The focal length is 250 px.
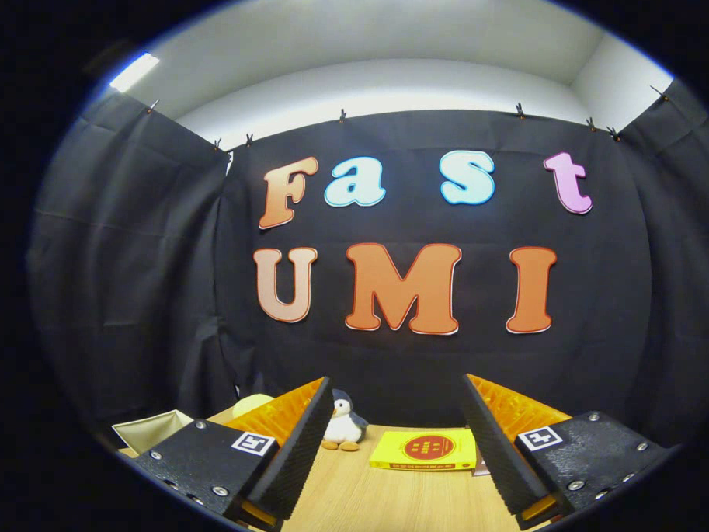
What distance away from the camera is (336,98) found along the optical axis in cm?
115.7

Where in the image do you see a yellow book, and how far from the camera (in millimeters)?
[425, 451], 461 millimeters

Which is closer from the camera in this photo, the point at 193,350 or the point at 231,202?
the point at 193,350

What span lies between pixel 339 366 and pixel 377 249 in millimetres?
489

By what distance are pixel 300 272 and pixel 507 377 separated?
2.754 ft

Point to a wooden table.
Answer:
(374,499)

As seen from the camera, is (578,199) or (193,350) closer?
(578,199)

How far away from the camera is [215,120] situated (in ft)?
5.720

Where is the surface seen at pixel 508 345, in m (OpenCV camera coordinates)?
(0.469, 0.283, 0.651)

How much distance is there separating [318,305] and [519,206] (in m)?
0.800

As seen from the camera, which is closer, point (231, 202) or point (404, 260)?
point (404, 260)

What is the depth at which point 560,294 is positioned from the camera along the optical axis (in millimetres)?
609

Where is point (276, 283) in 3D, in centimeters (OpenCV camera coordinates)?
(-31.4, 7.5, 99.2)

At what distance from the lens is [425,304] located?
0.760 m

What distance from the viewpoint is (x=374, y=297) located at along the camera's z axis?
2.708 ft

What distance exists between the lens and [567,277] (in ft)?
1.989

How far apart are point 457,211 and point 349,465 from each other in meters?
0.931

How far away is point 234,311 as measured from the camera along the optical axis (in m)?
1.086

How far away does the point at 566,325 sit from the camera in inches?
23.08

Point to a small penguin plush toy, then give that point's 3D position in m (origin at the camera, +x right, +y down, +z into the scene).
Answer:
(343,425), at (-0.051, 0.498, 0.575)
